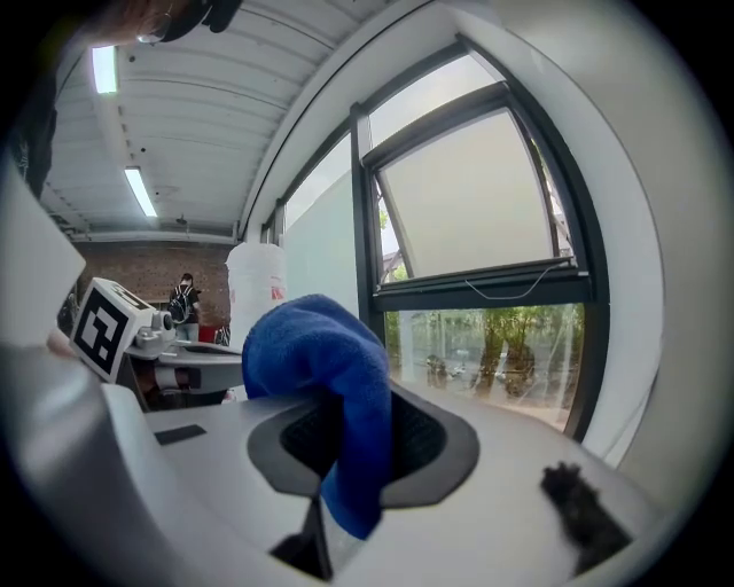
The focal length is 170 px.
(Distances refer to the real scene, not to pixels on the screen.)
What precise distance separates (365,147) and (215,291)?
12.087 ft

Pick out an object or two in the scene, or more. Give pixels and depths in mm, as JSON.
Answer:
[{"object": "cloth", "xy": [318, 354], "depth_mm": 77}, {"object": "pane", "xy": [492, 334], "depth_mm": 622}]

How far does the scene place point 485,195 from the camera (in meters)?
0.548

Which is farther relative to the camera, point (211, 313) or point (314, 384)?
point (211, 313)

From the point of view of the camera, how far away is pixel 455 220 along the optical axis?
64.7cm

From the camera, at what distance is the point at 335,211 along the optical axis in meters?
1.179

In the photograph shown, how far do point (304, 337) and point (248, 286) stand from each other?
2.441 ft

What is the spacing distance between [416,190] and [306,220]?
3.822ft

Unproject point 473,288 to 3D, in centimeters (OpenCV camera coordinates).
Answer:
(36.0, -2.0, 54.9)

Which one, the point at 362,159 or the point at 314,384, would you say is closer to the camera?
the point at 314,384

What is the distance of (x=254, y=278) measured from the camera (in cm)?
65.2

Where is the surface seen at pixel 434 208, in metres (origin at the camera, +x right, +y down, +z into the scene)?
(0.292, -0.392, 0.710)

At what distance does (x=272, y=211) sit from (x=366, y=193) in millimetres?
2258

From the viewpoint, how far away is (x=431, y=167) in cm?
69.3

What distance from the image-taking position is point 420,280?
2.265 ft

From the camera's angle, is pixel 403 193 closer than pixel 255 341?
No

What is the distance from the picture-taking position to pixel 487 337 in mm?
636

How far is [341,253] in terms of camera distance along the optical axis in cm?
112.4
